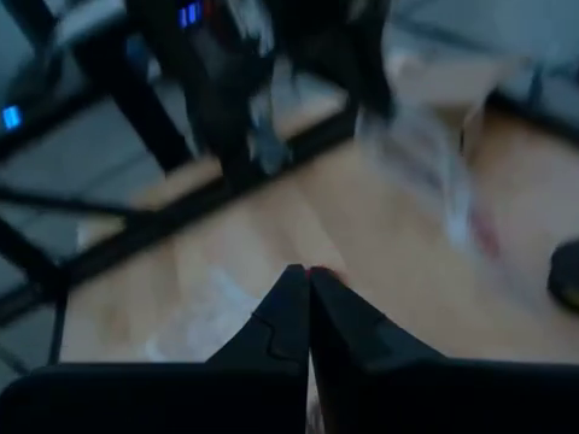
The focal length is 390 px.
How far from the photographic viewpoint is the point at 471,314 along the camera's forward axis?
38.2 cm

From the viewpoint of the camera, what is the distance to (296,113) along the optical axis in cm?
74.5

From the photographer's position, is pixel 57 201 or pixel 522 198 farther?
pixel 57 201

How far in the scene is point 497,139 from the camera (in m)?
0.532

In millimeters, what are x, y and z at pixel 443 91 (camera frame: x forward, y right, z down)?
(562, 215, -177)

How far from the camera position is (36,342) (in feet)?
1.882

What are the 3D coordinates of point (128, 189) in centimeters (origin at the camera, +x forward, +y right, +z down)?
(231.1, -97.7, -16.4)

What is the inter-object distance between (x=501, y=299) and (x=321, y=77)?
27.5 centimetres

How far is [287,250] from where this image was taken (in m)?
0.525

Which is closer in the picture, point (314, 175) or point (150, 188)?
point (314, 175)

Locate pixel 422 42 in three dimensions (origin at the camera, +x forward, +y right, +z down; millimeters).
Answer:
(2322, 772, -1016)

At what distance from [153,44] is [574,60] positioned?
189.3 cm

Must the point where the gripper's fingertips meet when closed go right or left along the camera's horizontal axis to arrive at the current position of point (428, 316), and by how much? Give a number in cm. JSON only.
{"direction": "right", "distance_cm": 13.4}

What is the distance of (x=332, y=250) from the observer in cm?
49.8

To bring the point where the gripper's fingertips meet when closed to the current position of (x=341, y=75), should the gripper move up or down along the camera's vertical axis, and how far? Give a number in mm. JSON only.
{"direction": "up", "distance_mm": 113}

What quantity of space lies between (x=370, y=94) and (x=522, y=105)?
0.361 metres

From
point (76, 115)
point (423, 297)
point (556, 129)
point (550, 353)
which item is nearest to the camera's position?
point (550, 353)

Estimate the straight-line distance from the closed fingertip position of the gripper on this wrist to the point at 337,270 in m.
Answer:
0.369

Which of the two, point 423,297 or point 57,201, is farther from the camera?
point 57,201

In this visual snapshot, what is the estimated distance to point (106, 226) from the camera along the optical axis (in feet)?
2.336

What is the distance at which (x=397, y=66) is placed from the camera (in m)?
0.723

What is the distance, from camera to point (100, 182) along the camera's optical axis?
2529 millimetres

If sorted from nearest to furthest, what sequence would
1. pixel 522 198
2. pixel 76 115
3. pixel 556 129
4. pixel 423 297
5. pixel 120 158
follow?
1. pixel 423 297
2. pixel 522 198
3. pixel 556 129
4. pixel 76 115
5. pixel 120 158

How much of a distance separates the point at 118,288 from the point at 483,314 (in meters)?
0.499

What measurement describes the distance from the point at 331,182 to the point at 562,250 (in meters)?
0.303

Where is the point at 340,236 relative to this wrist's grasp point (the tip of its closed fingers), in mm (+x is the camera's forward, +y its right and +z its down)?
(399, 61, 7)

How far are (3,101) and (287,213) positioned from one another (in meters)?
0.737
